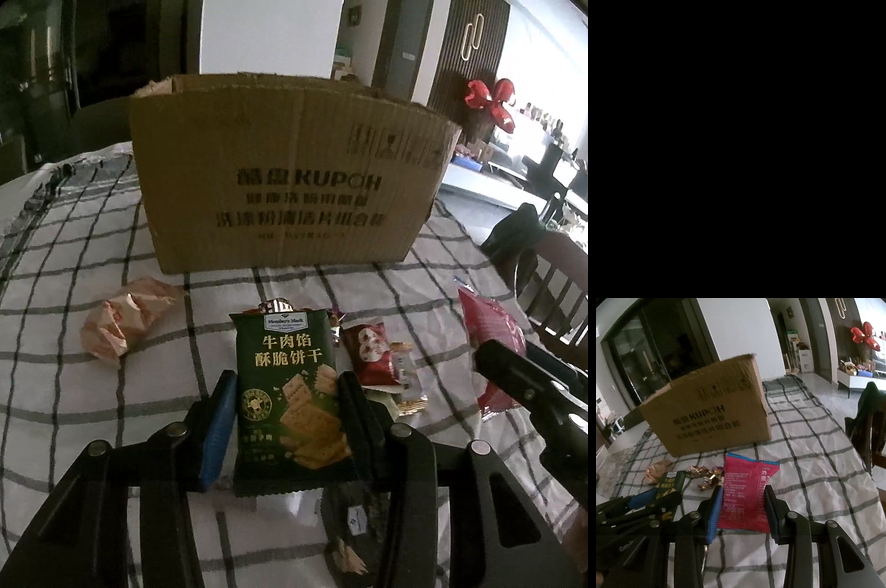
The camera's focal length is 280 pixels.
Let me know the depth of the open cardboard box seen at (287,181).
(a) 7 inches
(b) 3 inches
(a) 7 inches
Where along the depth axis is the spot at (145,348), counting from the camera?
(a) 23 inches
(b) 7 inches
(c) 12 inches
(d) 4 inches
(b) 7 inches
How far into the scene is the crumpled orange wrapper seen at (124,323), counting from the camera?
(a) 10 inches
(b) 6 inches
(b) 6 inches
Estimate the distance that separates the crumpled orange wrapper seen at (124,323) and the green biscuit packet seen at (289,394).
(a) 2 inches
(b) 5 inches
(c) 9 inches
(b) 5 inches
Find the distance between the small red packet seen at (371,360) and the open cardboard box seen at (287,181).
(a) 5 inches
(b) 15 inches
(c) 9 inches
(a) 5 inches
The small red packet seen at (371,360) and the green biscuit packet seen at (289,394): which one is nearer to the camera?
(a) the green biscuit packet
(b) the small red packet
(a) the green biscuit packet
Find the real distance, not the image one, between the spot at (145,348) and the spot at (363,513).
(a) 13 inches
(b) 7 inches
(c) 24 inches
(b) 7 inches
